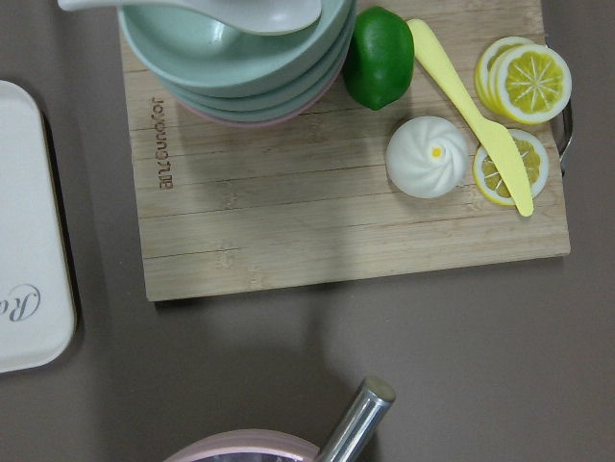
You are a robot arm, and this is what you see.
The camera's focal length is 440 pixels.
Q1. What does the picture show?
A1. A wooden cutting board on a grey-brown surface holds stacked bowls with a white spoon, a green fruit, a white swirled bun, lemon slices and a yellow knife, with a white tray to the left and a pink-rimmed container with a metal handle below.

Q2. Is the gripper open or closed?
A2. No gripper fingers can be clearly seen, so it isn't possible to tell.

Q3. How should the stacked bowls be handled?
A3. Keep them level and lift gently.

Q4. How far is the wooden board near (346, 202) from me, looking through this camera? In metres, please. Round it. Leave out the unit.
A4. 0.34

